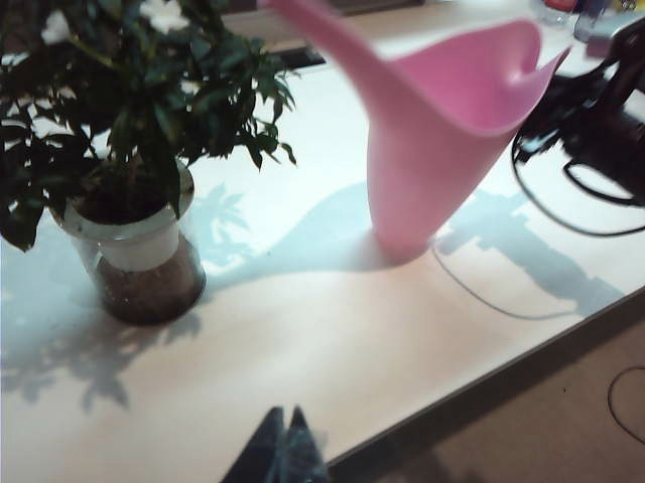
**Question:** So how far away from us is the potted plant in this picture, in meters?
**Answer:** approx. 0.209 m

